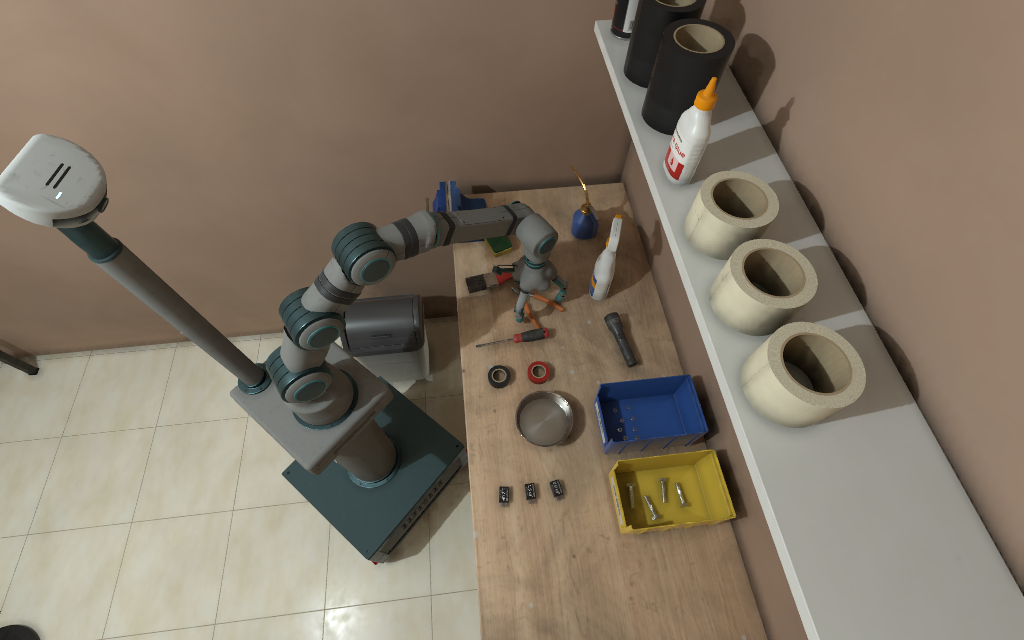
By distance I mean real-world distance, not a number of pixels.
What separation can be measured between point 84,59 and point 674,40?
1384 millimetres

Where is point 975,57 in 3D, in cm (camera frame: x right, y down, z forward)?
(50.0, -28.3, 51.7)

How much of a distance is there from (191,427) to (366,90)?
5.665 ft

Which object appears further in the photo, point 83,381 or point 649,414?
point 83,381

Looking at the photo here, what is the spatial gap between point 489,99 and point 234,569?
6.459 feet

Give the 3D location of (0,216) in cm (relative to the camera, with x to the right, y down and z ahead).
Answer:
(-166.6, -33.7, 156.3)

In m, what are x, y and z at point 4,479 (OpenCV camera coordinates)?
(-2.147, 0.675, 2.030)

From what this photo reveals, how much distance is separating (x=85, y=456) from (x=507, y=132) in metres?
2.257

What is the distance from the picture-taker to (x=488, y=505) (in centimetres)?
117.0

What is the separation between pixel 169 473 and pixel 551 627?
1.845 m

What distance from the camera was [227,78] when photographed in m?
1.258

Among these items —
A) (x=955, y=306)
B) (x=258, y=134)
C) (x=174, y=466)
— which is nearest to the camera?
(x=955, y=306)

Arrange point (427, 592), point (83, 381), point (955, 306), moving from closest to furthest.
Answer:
1. point (955, 306)
2. point (427, 592)
3. point (83, 381)

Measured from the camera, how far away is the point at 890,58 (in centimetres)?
61.8

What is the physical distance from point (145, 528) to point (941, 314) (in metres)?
2.567

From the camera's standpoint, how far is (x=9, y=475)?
203.8cm

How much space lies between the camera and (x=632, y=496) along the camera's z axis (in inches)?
46.01

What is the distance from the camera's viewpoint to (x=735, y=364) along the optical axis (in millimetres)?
649

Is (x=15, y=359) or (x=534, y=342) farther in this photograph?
(x=15, y=359)

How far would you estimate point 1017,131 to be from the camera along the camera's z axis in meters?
0.485

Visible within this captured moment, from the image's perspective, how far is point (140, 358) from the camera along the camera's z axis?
2.312 meters

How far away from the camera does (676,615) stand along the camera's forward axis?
1061 mm

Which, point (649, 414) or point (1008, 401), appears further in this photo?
point (649, 414)
